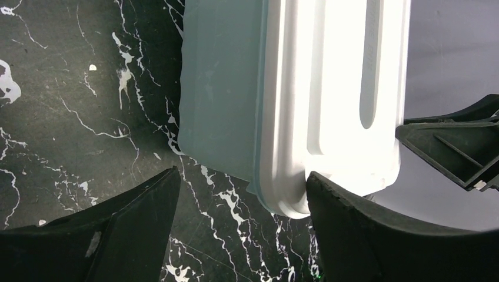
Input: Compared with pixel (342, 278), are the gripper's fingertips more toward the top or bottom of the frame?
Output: top
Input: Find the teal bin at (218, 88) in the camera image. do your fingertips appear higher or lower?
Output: lower
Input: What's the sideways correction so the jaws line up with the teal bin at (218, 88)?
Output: left 17 mm
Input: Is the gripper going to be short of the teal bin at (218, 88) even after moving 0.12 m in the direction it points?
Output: no
